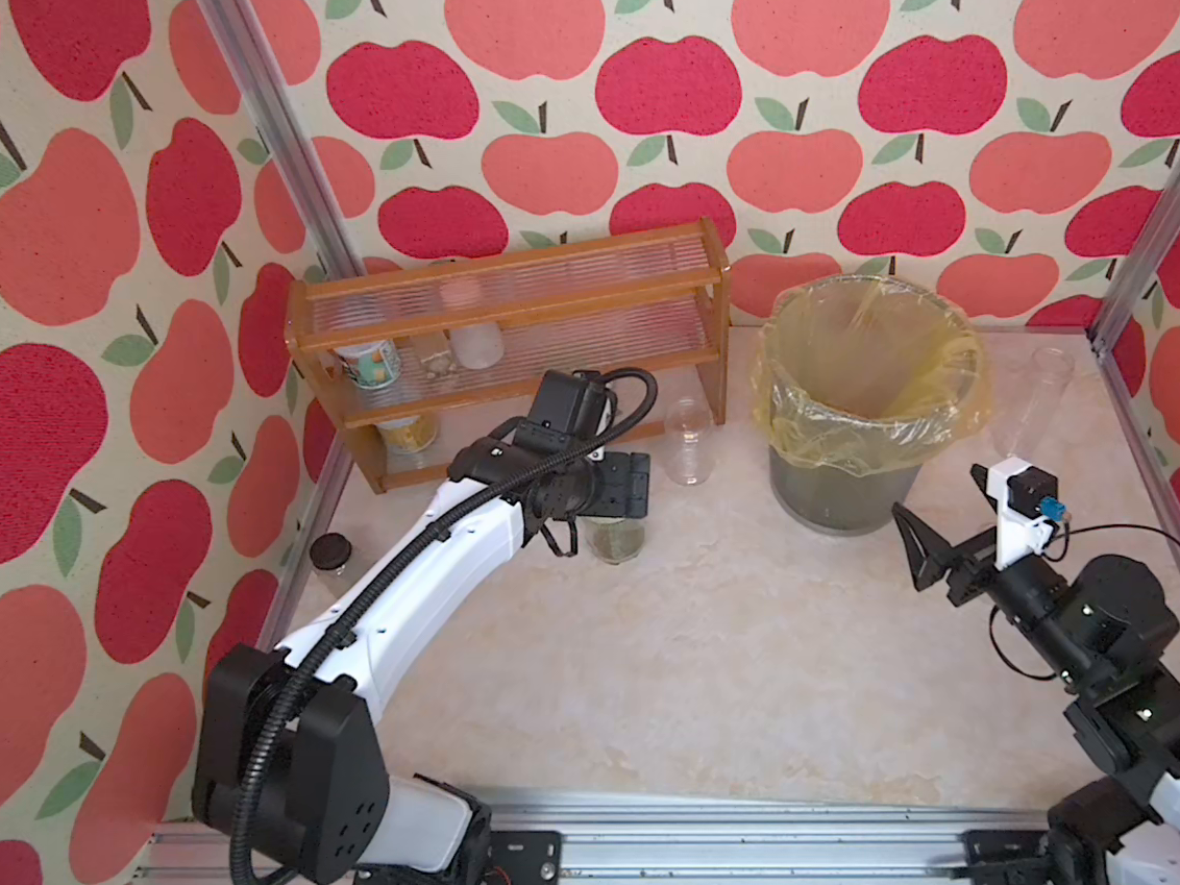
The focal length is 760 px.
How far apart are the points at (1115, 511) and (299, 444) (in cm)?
111.6
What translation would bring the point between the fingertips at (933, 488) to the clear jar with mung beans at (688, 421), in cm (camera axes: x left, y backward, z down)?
23.9, -25.8, -5.8
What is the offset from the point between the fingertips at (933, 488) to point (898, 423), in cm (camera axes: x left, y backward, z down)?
2.4, -4.0, -6.1
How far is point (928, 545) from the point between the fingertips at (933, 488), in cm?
9.2
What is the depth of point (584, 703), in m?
0.865
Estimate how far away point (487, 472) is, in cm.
58.3
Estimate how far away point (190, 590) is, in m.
0.823
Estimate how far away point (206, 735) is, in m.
0.432
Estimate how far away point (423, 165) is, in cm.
104.9
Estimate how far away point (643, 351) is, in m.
1.003
